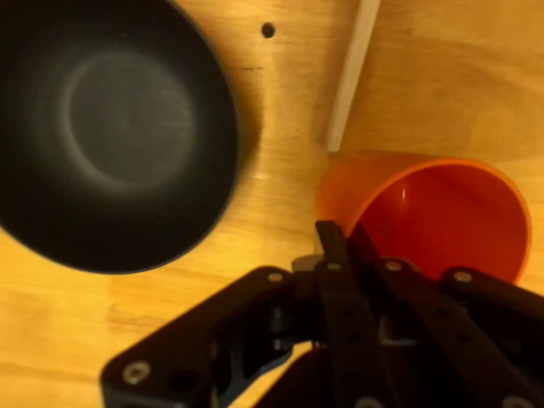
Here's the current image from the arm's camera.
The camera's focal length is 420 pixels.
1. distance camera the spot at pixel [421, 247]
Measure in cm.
23.7 centimeters
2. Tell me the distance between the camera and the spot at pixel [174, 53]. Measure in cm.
26.7 centimeters
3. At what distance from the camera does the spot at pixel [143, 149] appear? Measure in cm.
29.9 centimeters
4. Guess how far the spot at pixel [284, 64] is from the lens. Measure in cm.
27.7 centimeters
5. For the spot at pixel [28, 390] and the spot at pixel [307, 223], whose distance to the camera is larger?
The spot at pixel [28, 390]
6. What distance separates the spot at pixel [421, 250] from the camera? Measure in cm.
23.5 centimeters
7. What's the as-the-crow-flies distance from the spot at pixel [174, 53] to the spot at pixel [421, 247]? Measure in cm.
19.3 centimeters
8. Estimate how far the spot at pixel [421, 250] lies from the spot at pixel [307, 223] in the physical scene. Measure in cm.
9.4 centimeters
